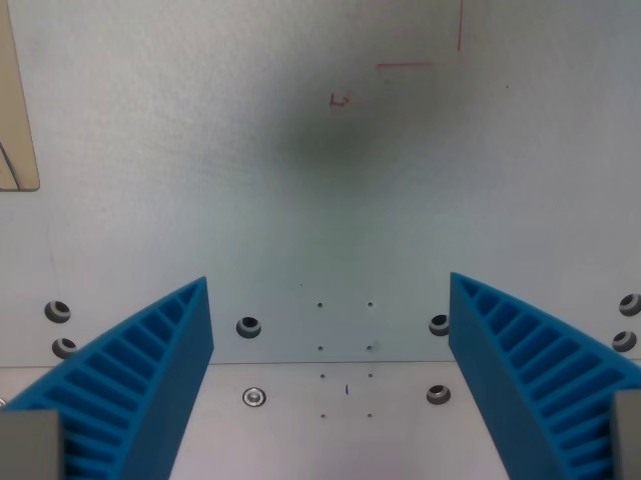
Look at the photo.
Input: Locate a pale metal plate and estimate the distance from the camera (centimetres).
Output: x=300, y=200, 40.6cm
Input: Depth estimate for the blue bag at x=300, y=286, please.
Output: I can't spot any blue bag.
